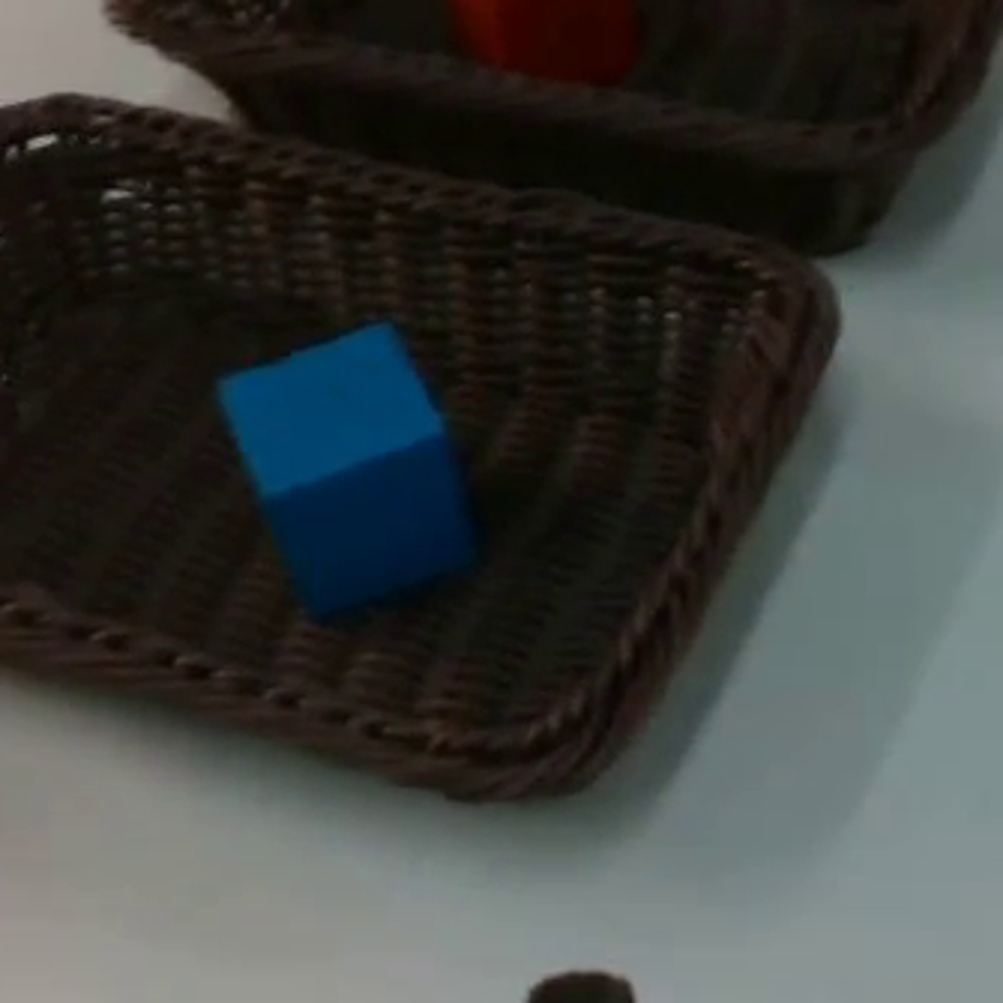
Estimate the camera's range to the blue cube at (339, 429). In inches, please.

That's 18.6in.

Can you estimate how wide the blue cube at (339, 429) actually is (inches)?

Around 1.9in, I'd say.

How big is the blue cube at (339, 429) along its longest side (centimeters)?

Maybe 6.9cm.

